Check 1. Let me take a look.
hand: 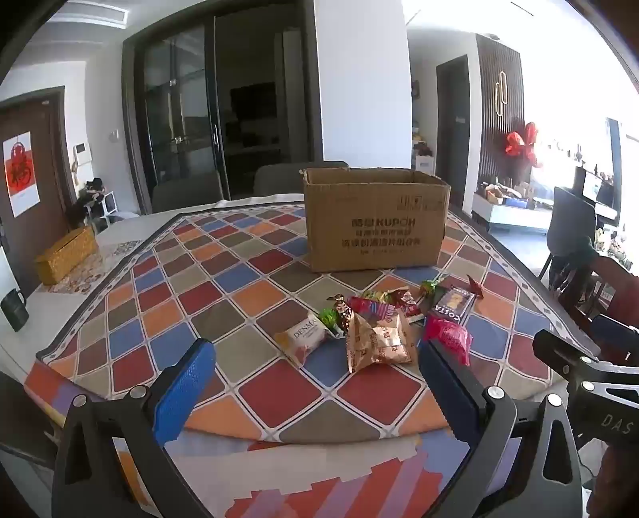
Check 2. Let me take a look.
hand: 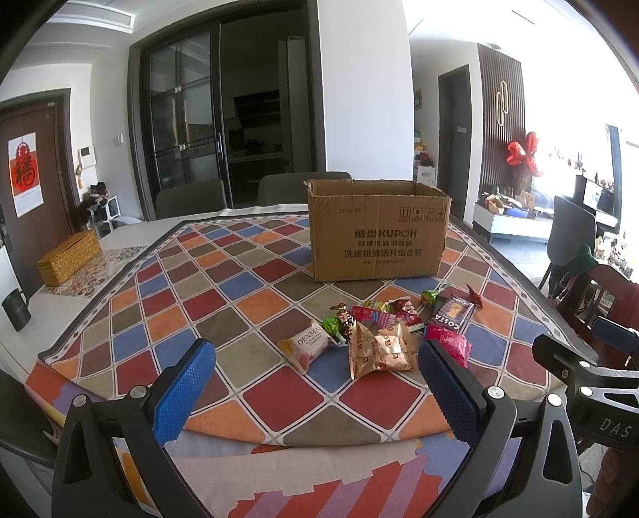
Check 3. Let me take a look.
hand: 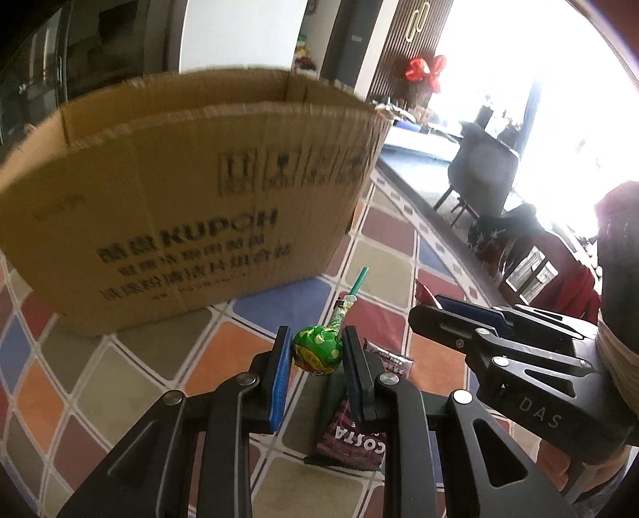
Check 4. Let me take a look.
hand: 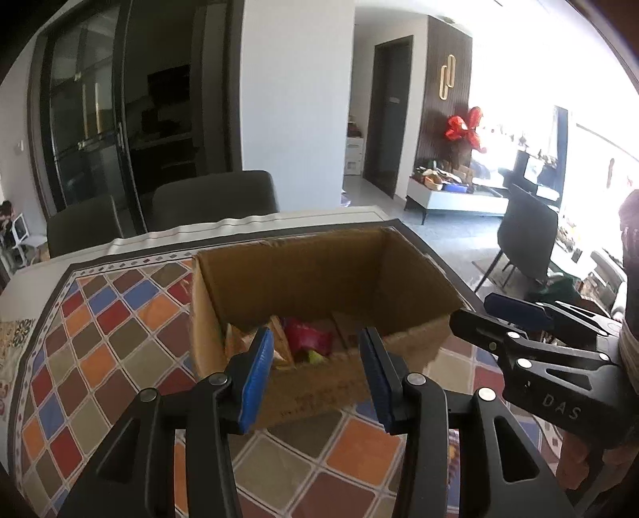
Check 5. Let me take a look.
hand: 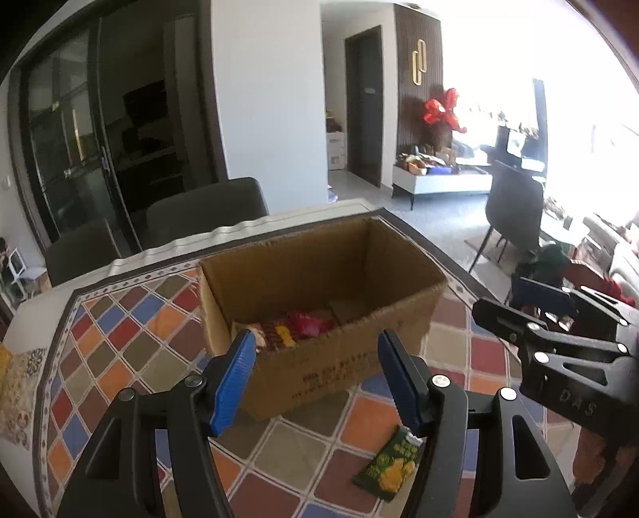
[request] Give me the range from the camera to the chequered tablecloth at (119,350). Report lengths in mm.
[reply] 323 millimeters
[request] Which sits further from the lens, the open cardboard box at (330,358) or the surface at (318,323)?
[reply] the surface at (318,323)
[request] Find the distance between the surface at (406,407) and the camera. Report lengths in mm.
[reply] 72 millimeters
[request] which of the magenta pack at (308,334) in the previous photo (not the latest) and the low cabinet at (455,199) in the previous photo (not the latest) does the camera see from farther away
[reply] the low cabinet
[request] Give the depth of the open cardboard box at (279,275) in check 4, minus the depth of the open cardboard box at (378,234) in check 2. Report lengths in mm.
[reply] -89 millimeters
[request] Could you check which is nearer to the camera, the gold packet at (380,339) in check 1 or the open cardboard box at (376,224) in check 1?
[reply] the gold packet
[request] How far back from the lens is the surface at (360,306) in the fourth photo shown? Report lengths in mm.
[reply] 366 millimeters
